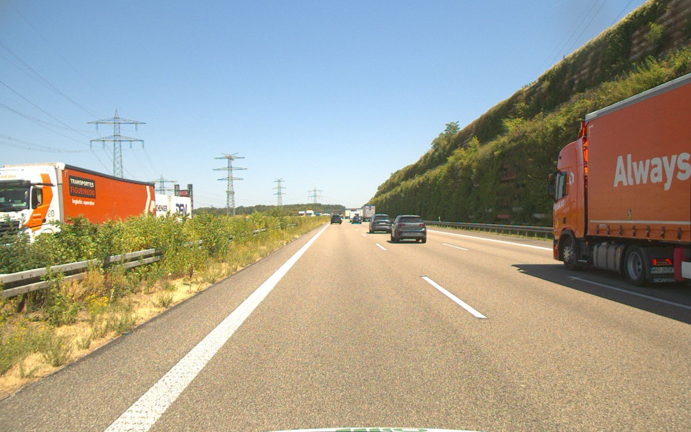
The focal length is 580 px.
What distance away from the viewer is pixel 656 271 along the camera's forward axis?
40.0 feet

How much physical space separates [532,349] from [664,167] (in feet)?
22.9

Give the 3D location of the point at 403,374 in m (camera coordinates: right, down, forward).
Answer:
(0.51, 1.48, 5.59)

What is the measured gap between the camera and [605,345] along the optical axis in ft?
22.7

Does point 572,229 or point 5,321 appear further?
point 572,229

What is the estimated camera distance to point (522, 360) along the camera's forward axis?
6.14m

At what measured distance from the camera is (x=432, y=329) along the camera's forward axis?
7.84 metres

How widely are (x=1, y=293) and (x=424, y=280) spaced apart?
941 centimetres

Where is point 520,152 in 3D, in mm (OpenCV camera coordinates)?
(15771, -5325, 53996)

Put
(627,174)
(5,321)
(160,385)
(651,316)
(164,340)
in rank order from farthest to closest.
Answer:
(627,174) > (651,316) > (164,340) > (5,321) > (160,385)

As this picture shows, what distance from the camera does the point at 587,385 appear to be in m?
5.20

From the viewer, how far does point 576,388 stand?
5.20 m

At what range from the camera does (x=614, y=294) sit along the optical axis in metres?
11.4

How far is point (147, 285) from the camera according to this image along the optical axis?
484 inches

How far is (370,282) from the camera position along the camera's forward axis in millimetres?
13345

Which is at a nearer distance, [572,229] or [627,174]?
[627,174]

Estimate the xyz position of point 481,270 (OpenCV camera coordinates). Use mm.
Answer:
(3685, 1550, 16395)

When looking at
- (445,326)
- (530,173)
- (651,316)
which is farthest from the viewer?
(530,173)

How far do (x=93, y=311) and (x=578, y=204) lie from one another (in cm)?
1279

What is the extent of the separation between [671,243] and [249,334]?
33.5 feet

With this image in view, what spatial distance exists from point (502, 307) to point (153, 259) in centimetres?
815

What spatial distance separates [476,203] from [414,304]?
59758 millimetres

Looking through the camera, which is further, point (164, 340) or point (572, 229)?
point (572, 229)
